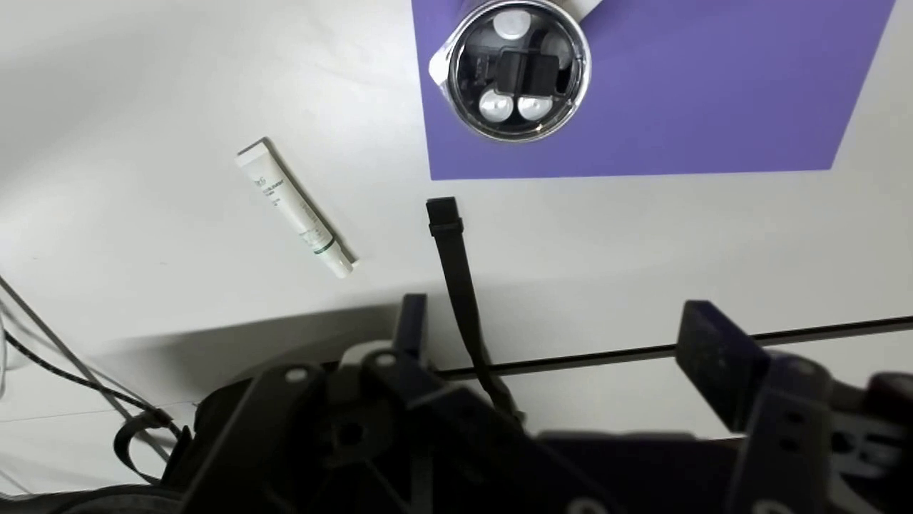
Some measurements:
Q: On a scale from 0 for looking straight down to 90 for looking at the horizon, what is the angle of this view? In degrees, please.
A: 36
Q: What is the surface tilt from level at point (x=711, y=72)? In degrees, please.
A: 0
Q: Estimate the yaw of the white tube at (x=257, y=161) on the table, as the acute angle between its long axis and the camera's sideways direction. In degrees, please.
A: 55
